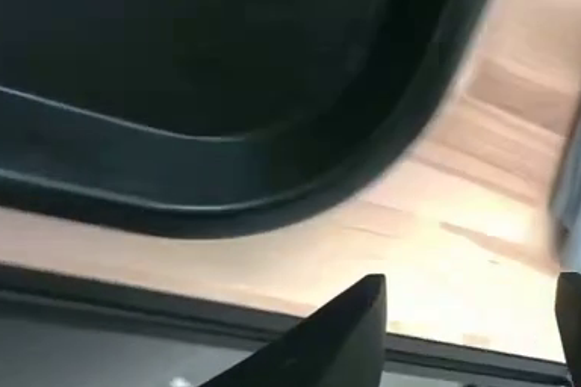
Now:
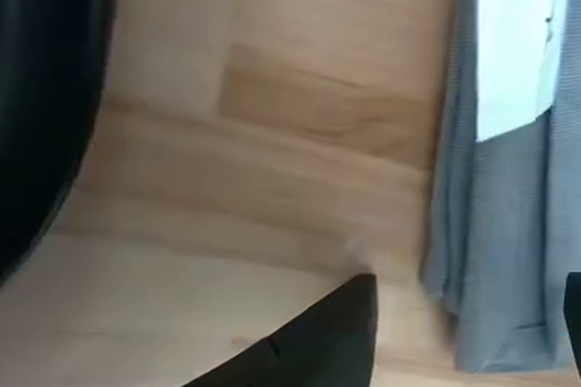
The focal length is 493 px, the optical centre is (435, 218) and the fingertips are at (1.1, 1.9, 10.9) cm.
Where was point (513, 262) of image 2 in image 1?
out of view
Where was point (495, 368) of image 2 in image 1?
out of view
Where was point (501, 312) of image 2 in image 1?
out of view
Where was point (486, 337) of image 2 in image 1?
out of view
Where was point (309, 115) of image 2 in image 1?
[511, 99]
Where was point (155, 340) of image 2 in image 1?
[402, 215]
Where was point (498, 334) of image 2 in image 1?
out of view
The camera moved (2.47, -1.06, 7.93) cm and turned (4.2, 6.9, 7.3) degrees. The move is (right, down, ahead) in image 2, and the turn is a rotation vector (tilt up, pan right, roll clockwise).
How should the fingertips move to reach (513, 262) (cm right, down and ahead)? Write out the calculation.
Match in image 1: out of view, so can't triangulate
Depth by eye ≈ 12.4 cm
Right of the camera = (x − centre x) × depth ÷ focal length = (513 − 435) × 12.4 ÷ 493 = 2.0 cm
Down from the camera = (y − centre y) × depth ÷ focal length = (262 − 218) × 12.4 ÷ 493 = 1.1 cm
From the fingertips = (right, down, depth) − fingertips = (2.0, 1.1, 12.4) − (1.1, 1.9, 10.9) = (0.9, -0.8, 1.5) cm
Would closing now pinch that exact spot? no
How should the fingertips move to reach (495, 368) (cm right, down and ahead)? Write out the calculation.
Match in image 1: out of view, so can't triangulate
Depth by eye ≈ 13.5 cm
Right of the camera = (x − centre x) × depth ÷ focal length = (495 − 435) × 13.5 ÷ 493 = 1.6 cm
Down from the camera = (y − centre y) × depth ÷ focal length = (368 − 218) × 13.5 ÷ 493 = 4.1 cm
From the fingertips = (right, down, depth) − fingertips = (1.6, 4.1, 13.5) − (1.1, 1.9, 10.9) = (0.5, 2.2, 2.6) cm
Would closing now pinch that exact spot? no
